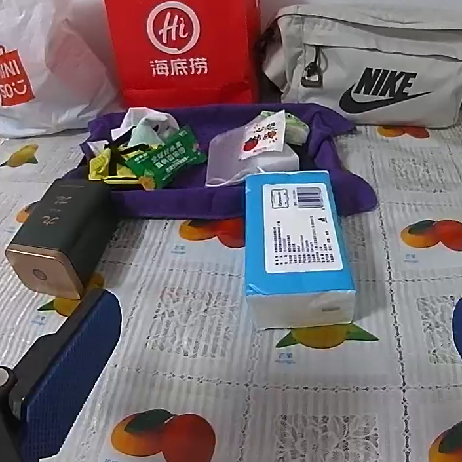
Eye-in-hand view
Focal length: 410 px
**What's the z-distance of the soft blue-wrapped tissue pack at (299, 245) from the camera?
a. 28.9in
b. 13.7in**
b. 13.7in

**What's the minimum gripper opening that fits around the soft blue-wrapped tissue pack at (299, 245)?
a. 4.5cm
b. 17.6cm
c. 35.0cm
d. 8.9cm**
d. 8.9cm

